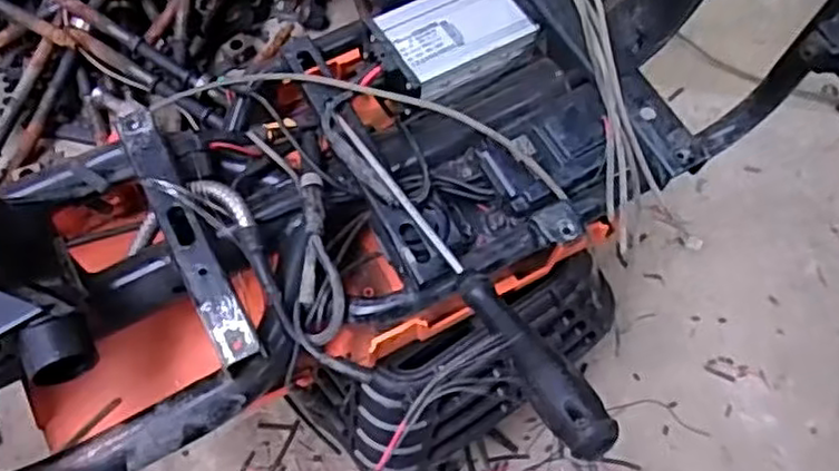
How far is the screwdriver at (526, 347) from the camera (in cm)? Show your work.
Edges: (334, 121), (619, 433)
Physical size parallel to the image plane ≈ 23.8 cm
Size in pixels = √((619 − 334)² + (433 − 121)²) = 423 px
Focal length ≈ 750 px
Depth = focal length × physical size / size in pixels = 750 × 23.8 / 423 = 42.2 cm
